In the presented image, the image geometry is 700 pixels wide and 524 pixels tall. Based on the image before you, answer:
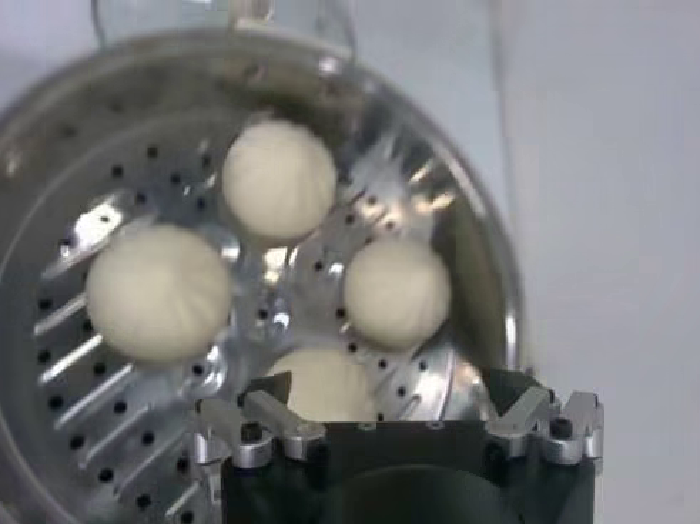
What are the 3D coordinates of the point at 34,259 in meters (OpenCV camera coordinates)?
(-0.173, -0.001, 0.264)

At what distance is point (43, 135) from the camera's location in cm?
24.2

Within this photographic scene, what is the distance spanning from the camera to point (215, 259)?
26.1 cm

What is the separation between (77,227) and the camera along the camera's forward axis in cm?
27.8

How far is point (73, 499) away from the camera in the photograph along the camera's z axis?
0.772ft

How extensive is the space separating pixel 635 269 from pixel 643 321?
0.052 m

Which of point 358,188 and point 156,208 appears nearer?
point 156,208

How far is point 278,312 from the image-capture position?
30.8 centimetres

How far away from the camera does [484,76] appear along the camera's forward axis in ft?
2.181

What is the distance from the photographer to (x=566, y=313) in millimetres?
531

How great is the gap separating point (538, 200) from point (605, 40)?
0.193 m

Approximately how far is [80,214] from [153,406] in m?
0.120

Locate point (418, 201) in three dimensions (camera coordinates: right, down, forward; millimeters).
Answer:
(51, -44, 345)

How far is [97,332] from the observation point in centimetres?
24.5

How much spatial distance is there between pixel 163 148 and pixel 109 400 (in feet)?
0.517

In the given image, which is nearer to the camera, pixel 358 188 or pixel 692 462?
pixel 358 188

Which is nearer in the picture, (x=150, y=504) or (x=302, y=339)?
(x=150, y=504)

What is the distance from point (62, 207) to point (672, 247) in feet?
1.634

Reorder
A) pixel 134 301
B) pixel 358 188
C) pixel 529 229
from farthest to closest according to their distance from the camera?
pixel 529 229
pixel 358 188
pixel 134 301

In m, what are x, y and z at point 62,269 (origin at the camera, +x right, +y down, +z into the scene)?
(-0.162, 0.005, 0.269)

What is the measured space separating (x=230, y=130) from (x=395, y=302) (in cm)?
16.3

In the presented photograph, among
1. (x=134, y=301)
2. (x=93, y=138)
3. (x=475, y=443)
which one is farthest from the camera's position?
(x=93, y=138)

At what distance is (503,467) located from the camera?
14.3 cm
